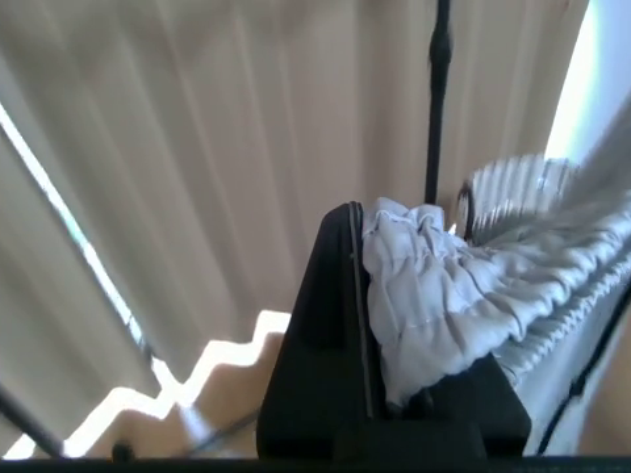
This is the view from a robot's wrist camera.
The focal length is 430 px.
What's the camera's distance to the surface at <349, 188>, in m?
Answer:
1.044
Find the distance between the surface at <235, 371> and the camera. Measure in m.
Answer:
1.154
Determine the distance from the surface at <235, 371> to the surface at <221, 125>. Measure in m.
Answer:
0.664
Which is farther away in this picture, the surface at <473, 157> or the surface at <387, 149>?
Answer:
surface at <473, 157>
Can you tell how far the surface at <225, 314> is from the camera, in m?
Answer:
1.078
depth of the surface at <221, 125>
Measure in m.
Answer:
0.813
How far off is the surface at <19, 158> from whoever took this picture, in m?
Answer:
0.663
